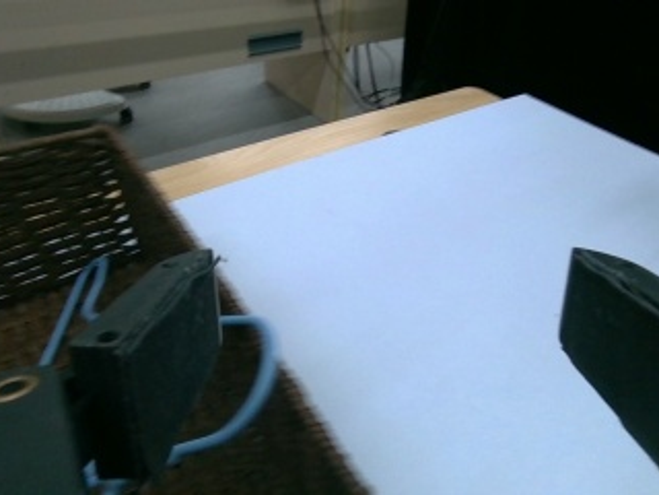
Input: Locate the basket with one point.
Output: [21, 205]
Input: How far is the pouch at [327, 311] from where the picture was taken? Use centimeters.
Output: No pouch in view, so I can't say.
